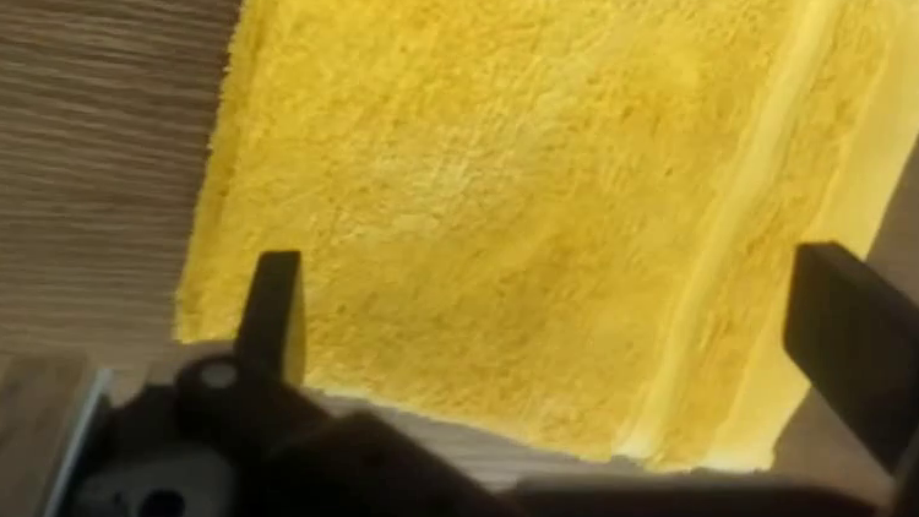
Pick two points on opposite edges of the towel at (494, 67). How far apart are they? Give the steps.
Physical size ≈ 17.7 cm
Edge pixels: (245, 3), (898, 173)
Size in pixels = √((898 − 245)² + (173 − 3)²) = 675 px
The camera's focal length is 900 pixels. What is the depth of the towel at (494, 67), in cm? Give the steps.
Distance = focal length × physical size / size in pixels = 900 × 17.7 / 675 = 23.6 cm
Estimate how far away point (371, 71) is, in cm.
23.2
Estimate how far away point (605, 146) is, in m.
0.240
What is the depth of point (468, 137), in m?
0.239
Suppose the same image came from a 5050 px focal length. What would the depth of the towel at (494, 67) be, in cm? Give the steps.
Distance = focal length × physical size / size in pixels = 5050 × 17.7 / 675 = 132.4 cm
